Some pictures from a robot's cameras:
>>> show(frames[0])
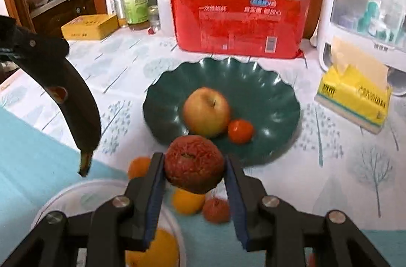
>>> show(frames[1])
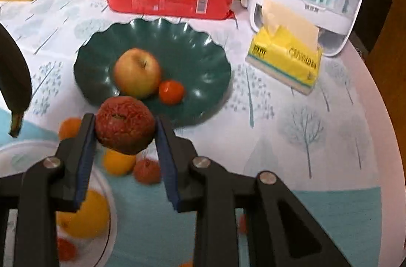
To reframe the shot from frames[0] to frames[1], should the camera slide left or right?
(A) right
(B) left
(A)
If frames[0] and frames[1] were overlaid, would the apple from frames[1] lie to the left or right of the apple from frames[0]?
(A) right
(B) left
(B)
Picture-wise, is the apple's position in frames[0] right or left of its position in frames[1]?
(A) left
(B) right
(B)
